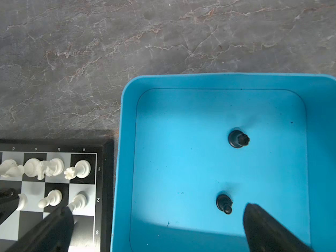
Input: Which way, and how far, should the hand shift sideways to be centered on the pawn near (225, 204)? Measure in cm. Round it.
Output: For the pawn near (225, 204): 7 cm right.
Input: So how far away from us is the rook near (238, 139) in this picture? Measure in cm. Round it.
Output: Around 17 cm.
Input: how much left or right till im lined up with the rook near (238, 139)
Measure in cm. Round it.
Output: Should be 8 cm right.
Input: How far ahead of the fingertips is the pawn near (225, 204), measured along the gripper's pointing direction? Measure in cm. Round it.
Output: 6 cm forward.
